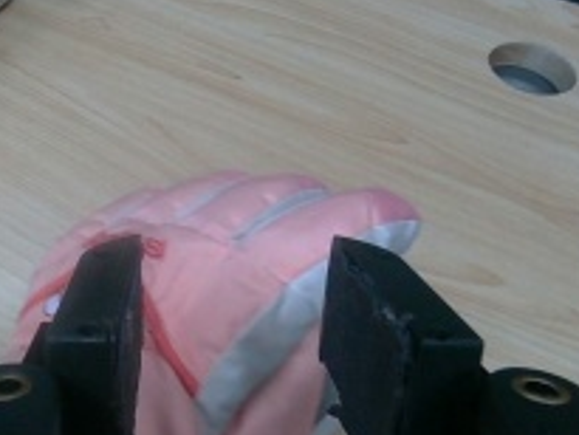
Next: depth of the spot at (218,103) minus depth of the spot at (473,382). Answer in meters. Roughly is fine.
about 0.27 meters
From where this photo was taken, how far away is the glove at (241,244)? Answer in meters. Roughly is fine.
about 0.17 meters
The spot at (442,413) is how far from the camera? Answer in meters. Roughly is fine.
about 0.08 meters
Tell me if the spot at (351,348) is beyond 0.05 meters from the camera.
yes
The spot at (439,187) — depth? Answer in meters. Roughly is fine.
about 0.33 meters
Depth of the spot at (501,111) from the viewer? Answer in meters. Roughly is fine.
about 0.37 meters
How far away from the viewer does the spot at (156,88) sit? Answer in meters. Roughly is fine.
about 0.35 meters
